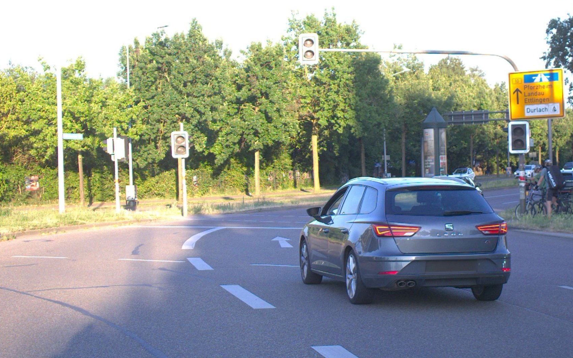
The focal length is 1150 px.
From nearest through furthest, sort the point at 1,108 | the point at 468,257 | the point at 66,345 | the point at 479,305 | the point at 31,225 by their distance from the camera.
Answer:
the point at 66,345
the point at 468,257
the point at 479,305
the point at 31,225
the point at 1,108

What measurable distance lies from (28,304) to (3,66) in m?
49.4

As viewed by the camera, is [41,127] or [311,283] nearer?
[311,283]

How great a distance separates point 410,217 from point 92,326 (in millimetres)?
3421

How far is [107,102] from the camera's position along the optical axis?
59.5 m

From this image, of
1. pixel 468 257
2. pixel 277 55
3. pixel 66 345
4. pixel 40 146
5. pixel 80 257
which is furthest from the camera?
pixel 277 55

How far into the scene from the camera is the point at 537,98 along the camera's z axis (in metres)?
35.2

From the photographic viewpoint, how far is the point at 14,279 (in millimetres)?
16811

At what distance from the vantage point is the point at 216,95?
68.4 metres

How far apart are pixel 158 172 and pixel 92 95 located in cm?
1834

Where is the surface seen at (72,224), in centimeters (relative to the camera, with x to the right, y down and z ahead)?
(-623, 133, 3346)

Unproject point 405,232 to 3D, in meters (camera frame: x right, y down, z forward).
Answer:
(1.22, 0.55, 11.82)

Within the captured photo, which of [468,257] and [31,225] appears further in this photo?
[31,225]

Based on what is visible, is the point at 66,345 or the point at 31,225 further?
the point at 31,225

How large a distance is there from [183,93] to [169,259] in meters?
47.9

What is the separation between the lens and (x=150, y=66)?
67.5m

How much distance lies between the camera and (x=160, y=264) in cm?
1939

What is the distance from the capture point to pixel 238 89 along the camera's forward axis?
2706 inches

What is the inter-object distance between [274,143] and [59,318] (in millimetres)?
67009

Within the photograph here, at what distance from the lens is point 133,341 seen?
1020 centimetres

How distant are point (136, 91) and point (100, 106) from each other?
4556mm

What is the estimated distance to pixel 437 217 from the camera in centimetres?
1191

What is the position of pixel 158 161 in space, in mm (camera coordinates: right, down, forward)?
(-8407, -1145, 75774)
